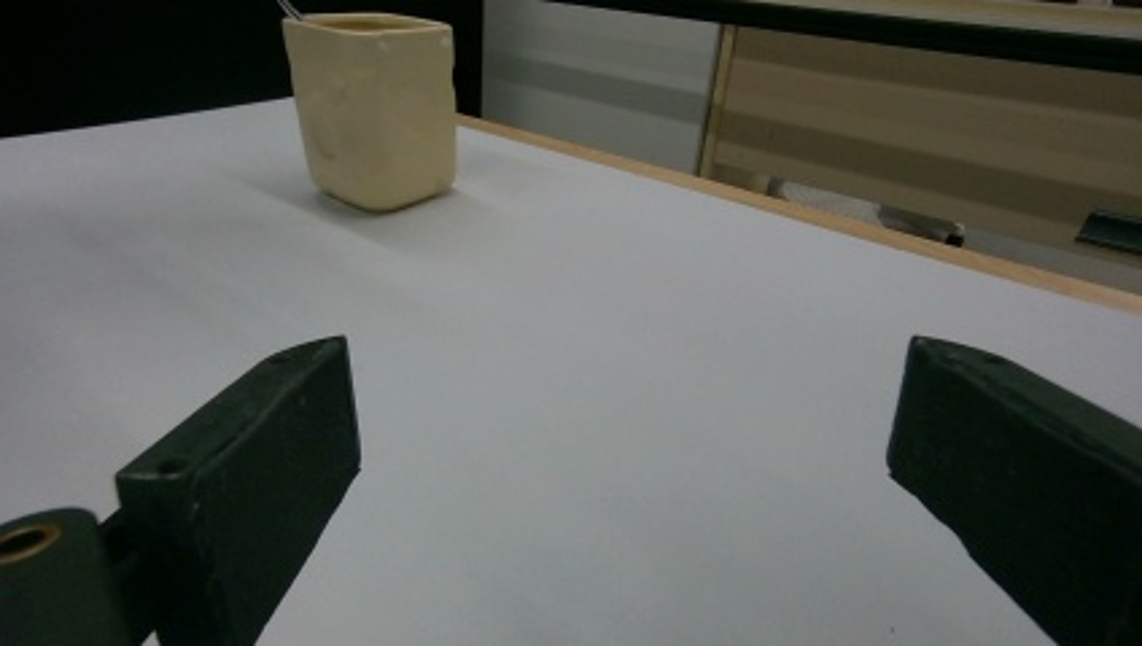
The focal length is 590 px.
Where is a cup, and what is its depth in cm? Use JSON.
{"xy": [370, 60], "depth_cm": 32.7}
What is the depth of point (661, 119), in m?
1.537
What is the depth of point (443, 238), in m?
0.358
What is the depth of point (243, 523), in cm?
6.4
